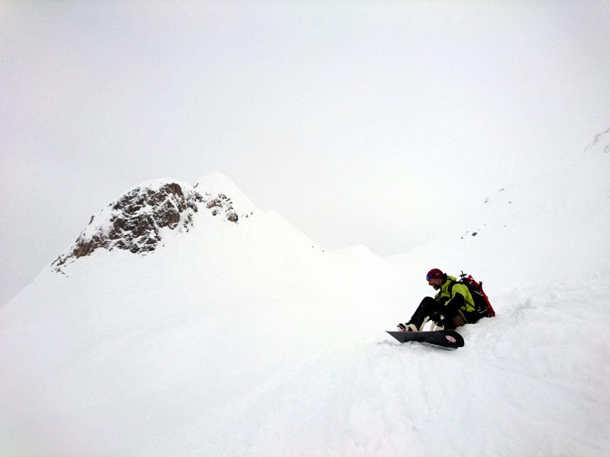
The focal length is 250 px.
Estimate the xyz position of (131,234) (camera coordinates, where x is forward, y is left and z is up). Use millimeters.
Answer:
(19344, 13656, -445)

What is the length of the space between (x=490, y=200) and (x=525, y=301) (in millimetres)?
34976

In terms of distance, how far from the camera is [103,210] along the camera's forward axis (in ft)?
68.0

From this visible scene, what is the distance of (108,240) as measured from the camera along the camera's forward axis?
62.4ft

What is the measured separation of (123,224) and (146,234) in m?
1.92

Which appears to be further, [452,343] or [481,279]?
[481,279]

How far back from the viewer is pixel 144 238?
19516 mm

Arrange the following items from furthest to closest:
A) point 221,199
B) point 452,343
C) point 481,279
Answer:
point 221,199
point 481,279
point 452,343

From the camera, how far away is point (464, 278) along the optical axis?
19.4ft

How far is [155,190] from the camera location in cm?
2139

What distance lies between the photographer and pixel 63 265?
18.2m

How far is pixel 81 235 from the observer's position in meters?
19.6

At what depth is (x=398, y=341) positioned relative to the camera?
19.9 ft

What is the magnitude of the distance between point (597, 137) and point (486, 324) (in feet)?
128

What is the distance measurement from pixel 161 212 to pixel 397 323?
19918 millimetres

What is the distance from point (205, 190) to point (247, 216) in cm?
536

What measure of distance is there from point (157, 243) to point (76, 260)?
5459mm

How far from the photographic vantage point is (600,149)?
999 inches

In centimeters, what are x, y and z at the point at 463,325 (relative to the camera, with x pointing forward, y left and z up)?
(555, -358, -220)

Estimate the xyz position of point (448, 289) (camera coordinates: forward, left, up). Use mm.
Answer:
(5863, -3429, -1455)

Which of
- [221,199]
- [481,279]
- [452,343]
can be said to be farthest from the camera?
[221,199]
